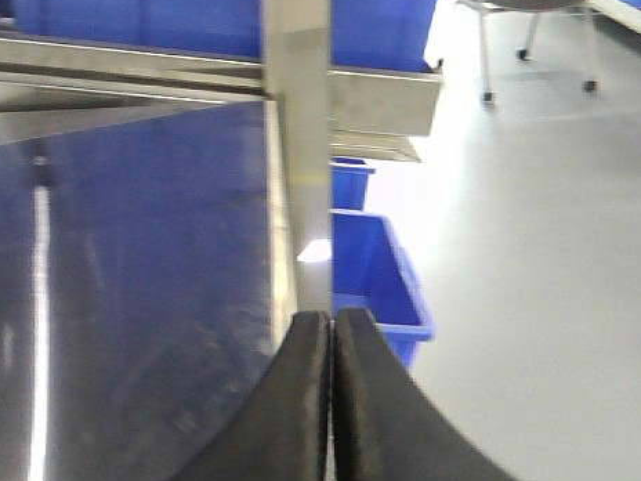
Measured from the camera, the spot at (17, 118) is 63 cm away.
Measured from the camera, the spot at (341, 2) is 73 cm away.
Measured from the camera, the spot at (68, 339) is 36 cm away.
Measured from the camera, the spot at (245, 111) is 64 cm away.
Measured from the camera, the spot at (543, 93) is 294 cm away.
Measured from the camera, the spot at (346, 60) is 76 cm away.
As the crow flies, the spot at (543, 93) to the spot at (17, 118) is 268 cm.
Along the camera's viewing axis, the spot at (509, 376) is 148 cm out.
